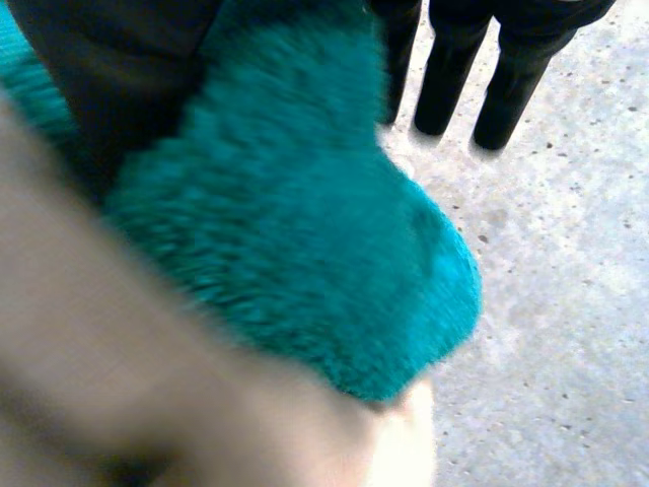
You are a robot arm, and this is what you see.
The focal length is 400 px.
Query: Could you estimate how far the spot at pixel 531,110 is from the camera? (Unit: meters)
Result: 0.505 m
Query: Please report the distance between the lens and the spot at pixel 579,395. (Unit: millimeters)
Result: 505 mm
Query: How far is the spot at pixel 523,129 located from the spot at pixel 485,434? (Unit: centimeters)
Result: 39.8 cm
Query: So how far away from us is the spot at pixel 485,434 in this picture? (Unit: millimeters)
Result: 518 mm
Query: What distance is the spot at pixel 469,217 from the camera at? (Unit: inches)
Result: 20.3 in
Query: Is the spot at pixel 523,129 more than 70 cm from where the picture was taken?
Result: No
